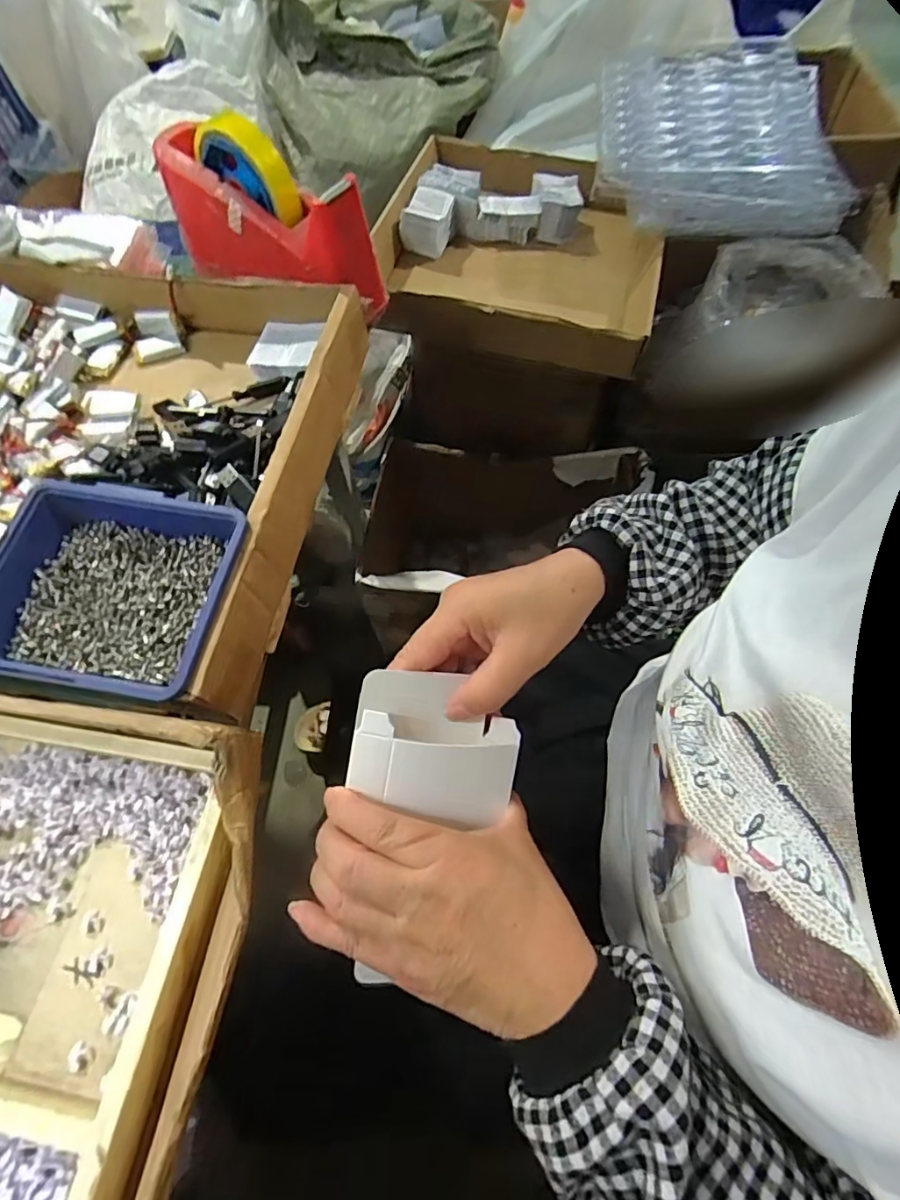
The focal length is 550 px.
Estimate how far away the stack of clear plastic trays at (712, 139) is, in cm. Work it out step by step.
Edge pixels: (598, 176), (848, 178)
Real span ≈ 32.2 cm
Apparent span = √((848 - 598)² + (178 - 176)²) = 250 px
Distance = focal length × real span / apparent span = 550 × 32.2 / 250 = 70.8 cm
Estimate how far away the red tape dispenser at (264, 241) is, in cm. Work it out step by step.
Edge pixels: (156, 138), (381, 313)
Real span ≈ 23.5 cm
Apparent span = √((381 - 156)² + (313 - 138)²) = 285 px
Distance = focal length × real span / apparent span = 550 × 23.5 / 285 = 45.4 cm
